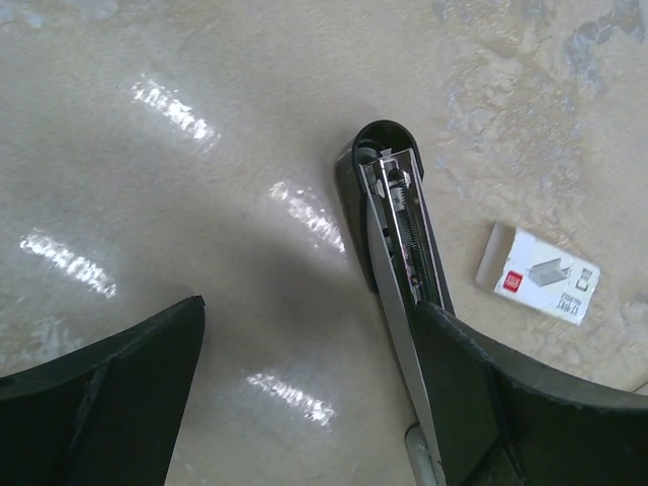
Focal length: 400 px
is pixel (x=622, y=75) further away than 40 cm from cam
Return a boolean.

false

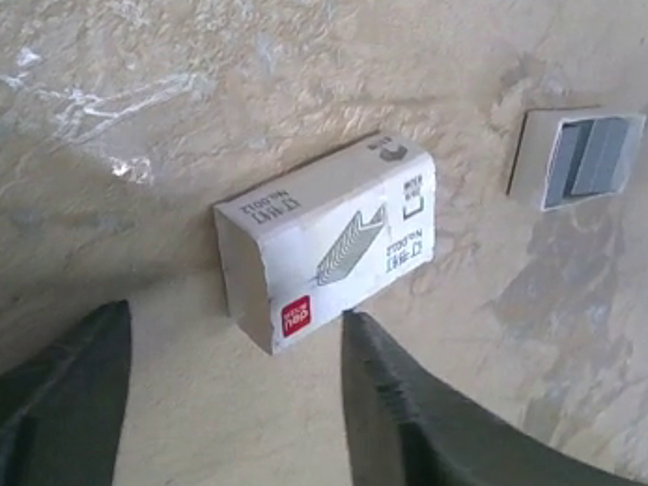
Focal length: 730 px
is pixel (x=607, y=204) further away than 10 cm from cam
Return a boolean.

true

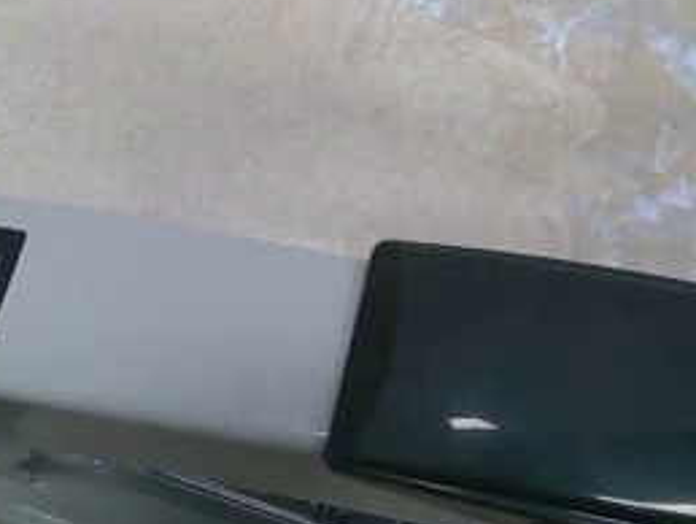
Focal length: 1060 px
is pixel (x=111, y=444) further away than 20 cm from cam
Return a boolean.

false

